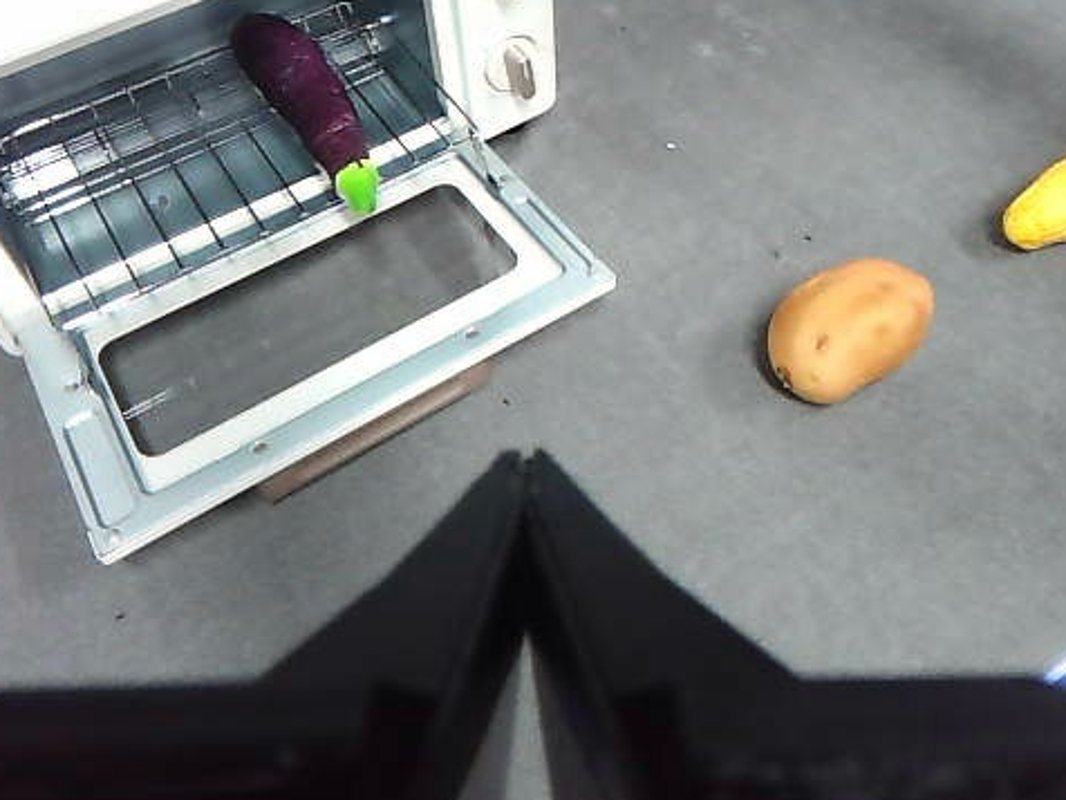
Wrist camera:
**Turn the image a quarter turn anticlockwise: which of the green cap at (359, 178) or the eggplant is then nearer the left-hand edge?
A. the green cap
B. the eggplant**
B.

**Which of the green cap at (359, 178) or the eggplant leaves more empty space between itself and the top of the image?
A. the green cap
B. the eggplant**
A.

